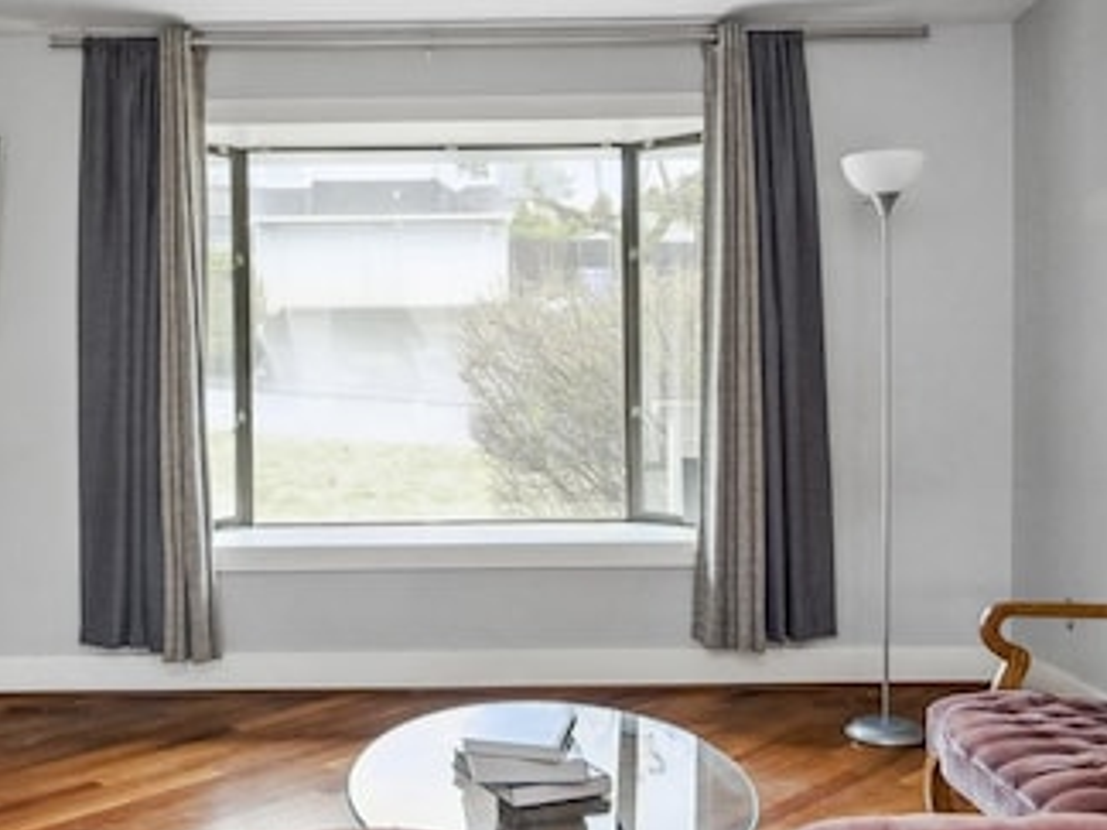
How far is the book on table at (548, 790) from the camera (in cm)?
238.7
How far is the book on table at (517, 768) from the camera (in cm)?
248.4
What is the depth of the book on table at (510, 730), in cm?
273.8
